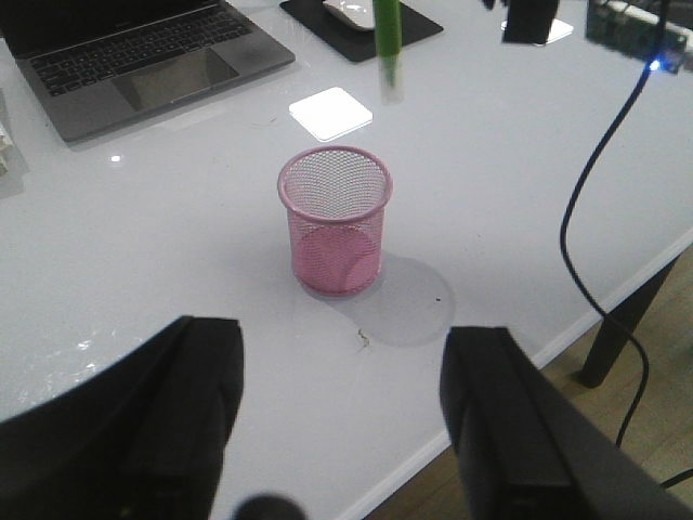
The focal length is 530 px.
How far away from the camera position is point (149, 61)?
69.5 centimetres

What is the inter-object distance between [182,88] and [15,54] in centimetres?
23.7

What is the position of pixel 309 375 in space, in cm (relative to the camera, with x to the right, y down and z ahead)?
(-3.0, 10.8, 41.2)

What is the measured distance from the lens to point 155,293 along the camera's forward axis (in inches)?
18.20

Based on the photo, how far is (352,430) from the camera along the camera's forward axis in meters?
0.384

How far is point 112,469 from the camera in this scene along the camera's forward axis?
74 millimetres

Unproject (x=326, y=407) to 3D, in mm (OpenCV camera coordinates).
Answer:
(-16, 127, 395)

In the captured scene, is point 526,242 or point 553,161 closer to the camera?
point 526,242

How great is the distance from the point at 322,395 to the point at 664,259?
0.339m

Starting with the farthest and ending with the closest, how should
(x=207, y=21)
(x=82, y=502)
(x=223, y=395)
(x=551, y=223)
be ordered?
(x=207, y=21), (x=551, y=223), (x=223, y=395), (x=82, y=502)

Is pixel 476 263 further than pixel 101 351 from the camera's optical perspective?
Yes

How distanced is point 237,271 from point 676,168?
1.555 ft

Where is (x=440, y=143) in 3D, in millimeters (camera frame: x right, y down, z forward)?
(105, -105, 601)

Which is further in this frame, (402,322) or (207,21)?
(207,21)

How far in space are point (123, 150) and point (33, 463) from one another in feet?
1.894

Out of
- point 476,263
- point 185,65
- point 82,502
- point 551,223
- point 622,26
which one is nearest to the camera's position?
point 82,502

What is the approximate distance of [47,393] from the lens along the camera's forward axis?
0.401 m

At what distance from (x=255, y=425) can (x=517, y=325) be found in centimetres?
22.4

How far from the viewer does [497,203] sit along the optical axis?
538mm

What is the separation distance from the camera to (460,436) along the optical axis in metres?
0.099

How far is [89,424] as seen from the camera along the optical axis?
0.245 feet

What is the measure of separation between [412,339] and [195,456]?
36.5 centimetres

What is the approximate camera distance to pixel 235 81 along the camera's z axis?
0.671 m
